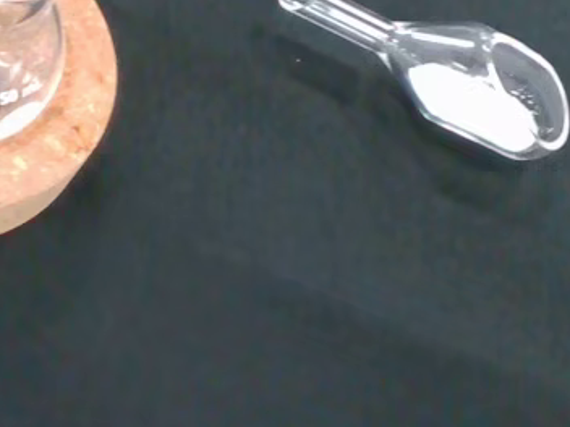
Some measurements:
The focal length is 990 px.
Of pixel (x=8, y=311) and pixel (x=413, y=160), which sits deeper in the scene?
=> pixel (x=413, y=160)
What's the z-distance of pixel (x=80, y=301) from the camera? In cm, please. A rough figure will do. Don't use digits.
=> twenty-six centimetres
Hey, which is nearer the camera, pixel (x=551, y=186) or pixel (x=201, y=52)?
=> pixel (x=201, y=52)
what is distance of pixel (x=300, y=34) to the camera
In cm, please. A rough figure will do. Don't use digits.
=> thirty-one centimetres
